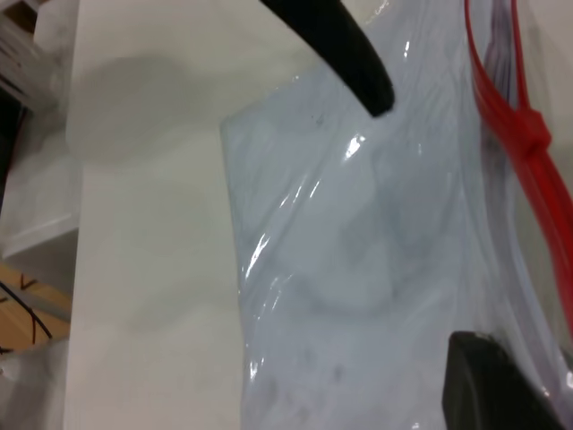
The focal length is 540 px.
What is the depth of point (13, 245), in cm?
101.2
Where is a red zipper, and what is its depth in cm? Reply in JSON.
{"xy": [520, 129], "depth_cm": 30.6}
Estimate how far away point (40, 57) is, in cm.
116.1
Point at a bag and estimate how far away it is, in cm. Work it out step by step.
Position in the image: (372, 254)
Opposite edges: (234, 231), (510, 212)
Size in pixels = √((510 - 234)² + (231 - 212)²) = 277 px
True size ≈ 16.9 cm
Distance from the camera = focal length · true size / size in pixels = 540 · 16.9 / 277 = 32.9 cm
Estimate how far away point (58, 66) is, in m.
1.186
